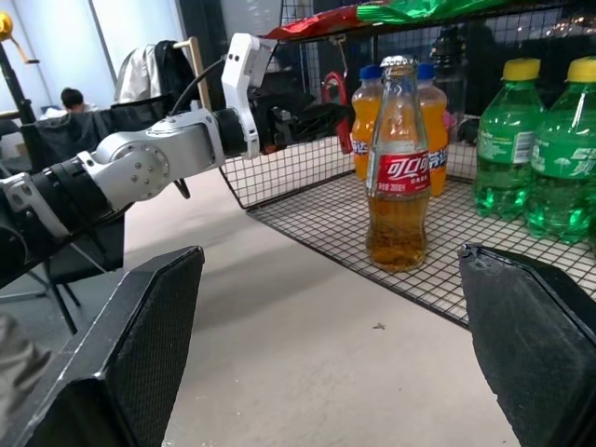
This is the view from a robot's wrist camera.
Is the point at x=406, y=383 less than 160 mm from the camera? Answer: no
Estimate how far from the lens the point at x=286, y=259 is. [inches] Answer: about 15.1 in
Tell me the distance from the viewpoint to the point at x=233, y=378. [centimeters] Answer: about 25.6 cm
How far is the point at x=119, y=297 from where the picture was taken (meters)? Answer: about 0.070 m
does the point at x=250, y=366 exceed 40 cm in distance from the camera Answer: no
